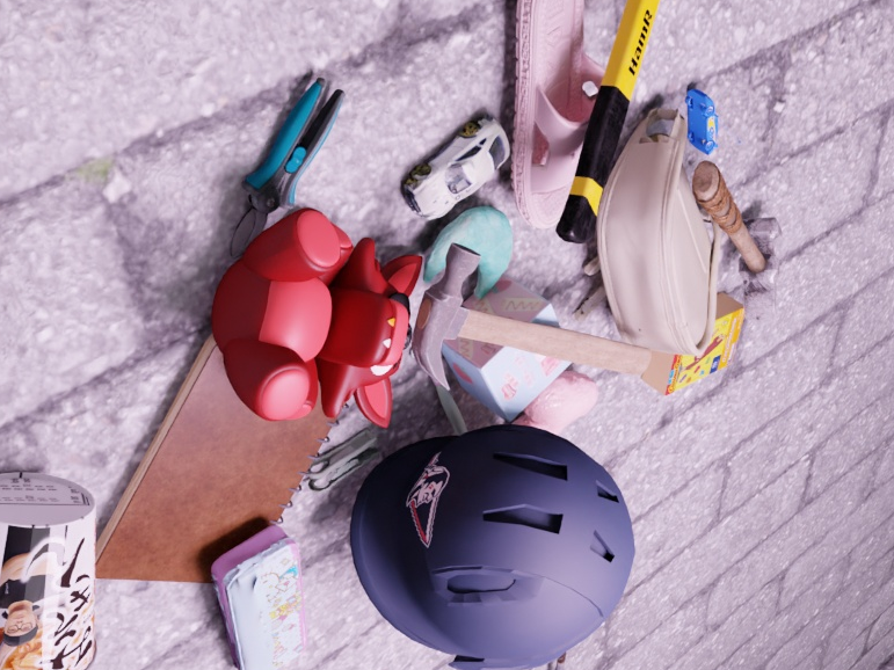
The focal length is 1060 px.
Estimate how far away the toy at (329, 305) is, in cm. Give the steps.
Opposite edges: (300, 208), (299, 419)
Real span parallel to the image plane ≈ 16.6 cm
Span in the image = √((300 − 299)² + (419 − 208)²) = 211 px
Depth = focal length × real span / span in the image = 1060 × 16.6 / 211 = 83.4 cm
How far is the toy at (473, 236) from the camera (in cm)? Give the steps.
Opposite edges: (477, 206), (477, 298)
Real span parallel to the image plane ≈ 8.3 cm
Span in the image = 298 − 206 = 92 px
Depth = focal length × real span / span in the image = 1060 × 8.3 / 92 = 95.6 cm
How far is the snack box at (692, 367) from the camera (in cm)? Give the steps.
Opposite edges: (655, 389), (744, 308)
Real span parallel to the image plane ≈ 14.9 cm
Span in the image = √((744 − 655)² + (389 − 308)²) = 120 px
Depth = focal length × real span / span in the image = 1060 × 14.9 / 120 = 131.6 cm
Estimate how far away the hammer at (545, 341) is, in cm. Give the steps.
Opposite edges: (446, 258), (645, 373)
Real span parallel to the image plane ≈ 21.2 cm
Span in the image = √((645 − 446)² + (373 − 258)²) = 230 px
Depth = focal length × real span / span in the image = 1060 × 21.2 / 230 = 97.7 cm
